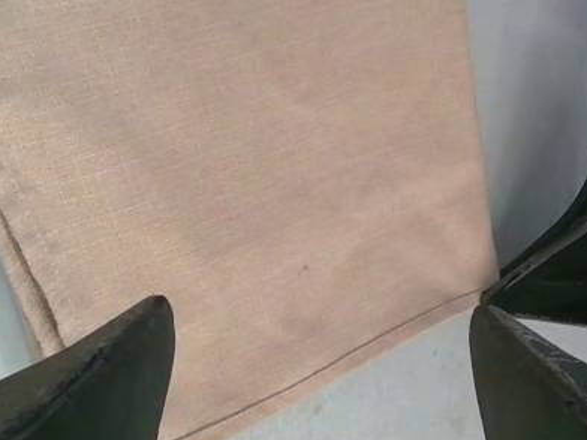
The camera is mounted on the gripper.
For this image, determine the depth of point (50, 210). Measure in mm. Number only. 257
Roughly how far is point (111, 409) from point (50, 210) in the actual scene (mm)? Number only. 165
How far do you reckon point (429, 198) is from point (502, 433) (mm)? Number only. 241
Using depth, how far is point (508, 330) from point (114, 201) (mm)? Number only. 190
Which has the larger depth value, point (429, 198) or point (114, 201)? point (429, 198)
For this photo, is point (508, 330) or point (445, 156) closer to the camera? point (508, 330)
What's the camera's distance to point (111, 409) (mm)? Number only. 109
